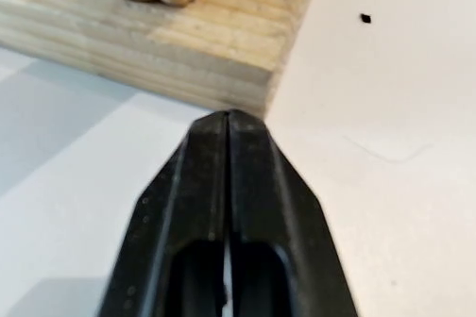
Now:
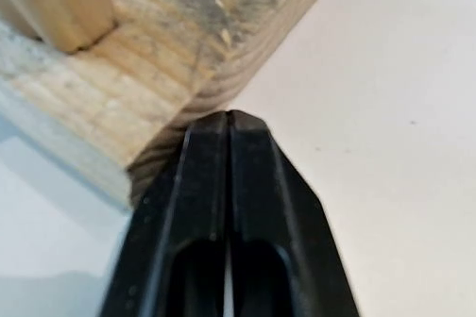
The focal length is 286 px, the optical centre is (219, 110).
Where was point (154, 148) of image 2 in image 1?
on the gripper
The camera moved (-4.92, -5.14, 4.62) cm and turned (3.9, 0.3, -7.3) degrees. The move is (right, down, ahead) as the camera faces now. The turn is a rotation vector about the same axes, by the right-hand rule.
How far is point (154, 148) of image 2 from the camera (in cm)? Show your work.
Match in image 1: it moves with the camera, so can't triangulate
Estimated depth: about 7.1 cm
